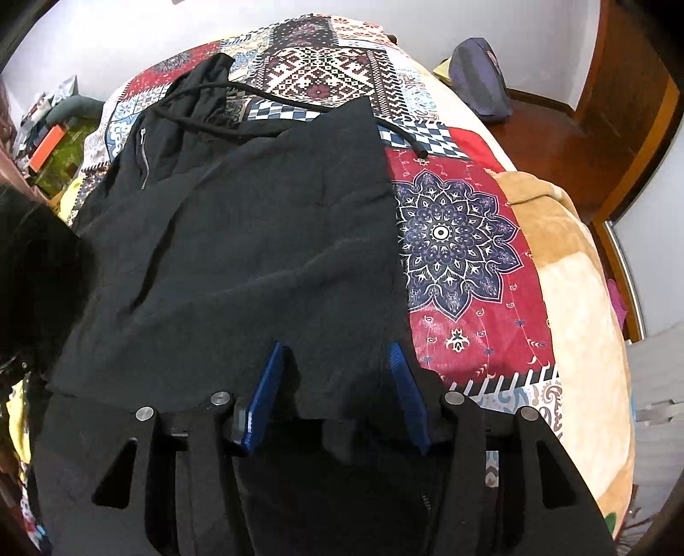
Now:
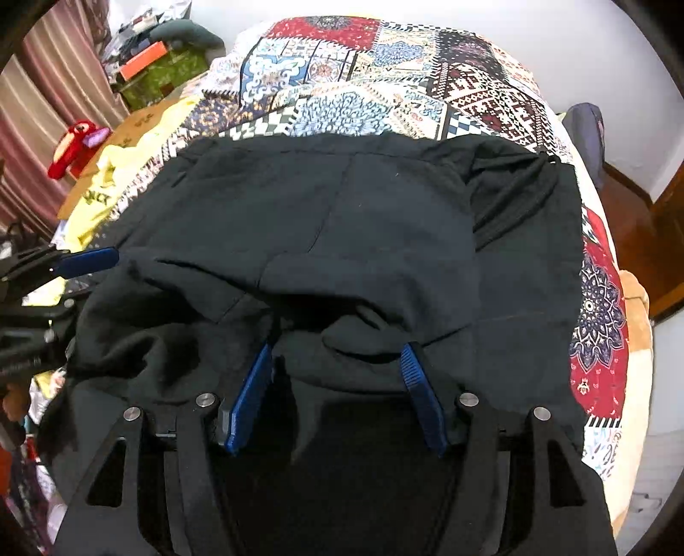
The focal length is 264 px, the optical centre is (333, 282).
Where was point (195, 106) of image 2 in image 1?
[80, 186]
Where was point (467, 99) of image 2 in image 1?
[287, 82]
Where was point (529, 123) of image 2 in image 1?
[364, 73]
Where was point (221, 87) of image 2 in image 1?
[95, 162]
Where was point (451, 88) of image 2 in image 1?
[270, 78]
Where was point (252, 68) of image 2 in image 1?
[113, 135]
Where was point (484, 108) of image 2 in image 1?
[308, 81]
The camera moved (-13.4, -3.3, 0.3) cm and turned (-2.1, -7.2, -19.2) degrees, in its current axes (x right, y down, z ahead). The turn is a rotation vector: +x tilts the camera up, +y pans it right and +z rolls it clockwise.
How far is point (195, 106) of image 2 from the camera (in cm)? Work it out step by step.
Match in image 1: (80, 186)
Lens distortion: too large to triangulate
Depth by eye ≈ 40.9 cm
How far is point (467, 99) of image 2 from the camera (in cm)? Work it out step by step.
Match in image 1: (287, 82)
Lens distortion: too large to triangulate
Depth by eye ≈ 30.0 cm
